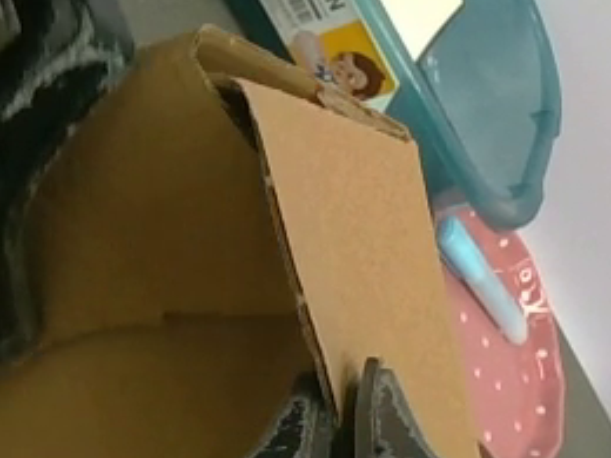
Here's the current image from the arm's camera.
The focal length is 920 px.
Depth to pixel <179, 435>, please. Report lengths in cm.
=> 20.2
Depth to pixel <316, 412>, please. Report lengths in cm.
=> 12.3
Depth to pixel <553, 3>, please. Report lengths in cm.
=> 65.0
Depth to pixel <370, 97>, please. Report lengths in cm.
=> 46.7
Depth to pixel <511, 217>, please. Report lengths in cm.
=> 49.5
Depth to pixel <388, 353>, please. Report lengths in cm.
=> 15.3
